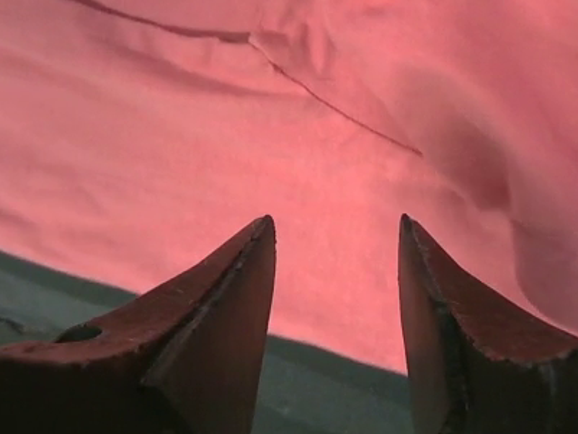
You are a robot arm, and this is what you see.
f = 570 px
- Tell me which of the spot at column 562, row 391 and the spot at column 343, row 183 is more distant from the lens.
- the spot at column 343, row 183
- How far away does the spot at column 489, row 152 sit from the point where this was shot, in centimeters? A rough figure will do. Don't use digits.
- eighteen centimetres
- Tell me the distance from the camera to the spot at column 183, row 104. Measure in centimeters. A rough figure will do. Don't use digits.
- twenty-two centimetres
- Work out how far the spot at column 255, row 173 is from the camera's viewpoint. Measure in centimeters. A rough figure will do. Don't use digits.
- twenty-three centimetres
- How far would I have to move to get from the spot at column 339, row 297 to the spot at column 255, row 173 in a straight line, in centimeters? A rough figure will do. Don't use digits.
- six centimetres
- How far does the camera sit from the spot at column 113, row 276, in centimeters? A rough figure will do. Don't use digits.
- twenty-eight centimetres
